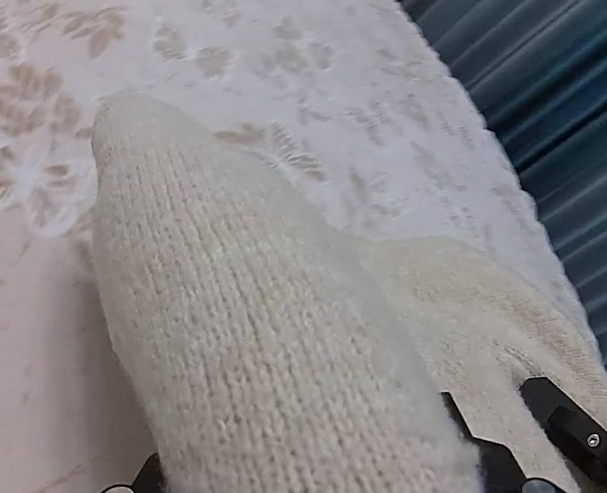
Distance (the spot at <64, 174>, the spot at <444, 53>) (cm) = 175.6
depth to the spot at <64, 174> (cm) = 34.1
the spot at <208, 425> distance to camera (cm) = 7.9
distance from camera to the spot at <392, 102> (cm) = 82.4
